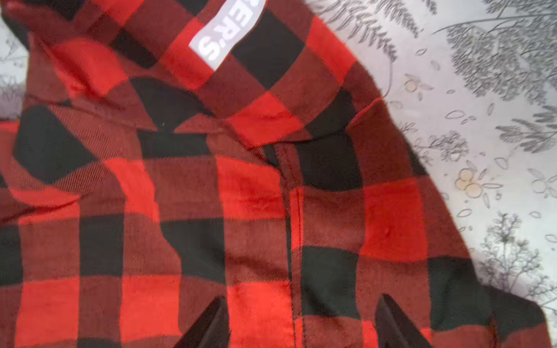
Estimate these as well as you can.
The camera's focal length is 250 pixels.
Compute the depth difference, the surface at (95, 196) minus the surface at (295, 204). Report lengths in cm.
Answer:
about 2.5 centimeters
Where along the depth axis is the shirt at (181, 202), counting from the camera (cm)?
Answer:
about 16.2 centimeters
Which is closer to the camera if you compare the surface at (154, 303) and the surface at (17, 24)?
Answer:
the surface at (17, 24)
